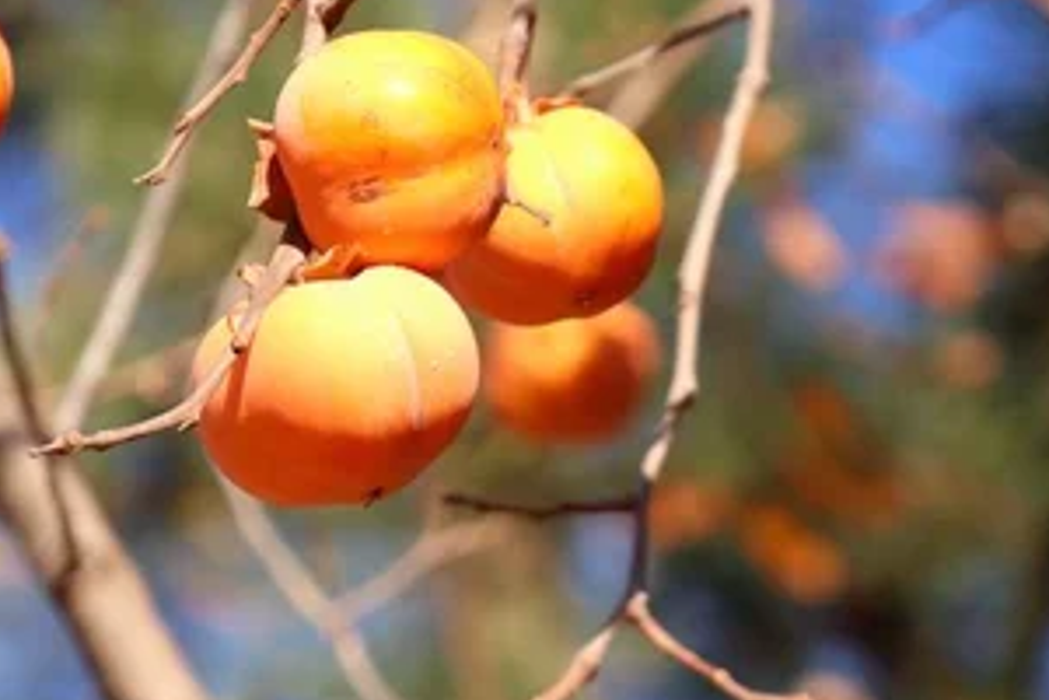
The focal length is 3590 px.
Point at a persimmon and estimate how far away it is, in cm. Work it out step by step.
Location: (340, 390)
Edges: (208, 449), (473, 330)
Size in the image = sqrt((473 - 208)^2 + (449 - 330)^2) = 290 px
Actual size ≈ 6.4 cm
Distance = focal length * actual size / size in the image = 3590 * 6.4 / 290 = 79.2 cm
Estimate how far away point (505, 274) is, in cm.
85.7
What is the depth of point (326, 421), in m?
0.782
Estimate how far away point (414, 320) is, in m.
0.790
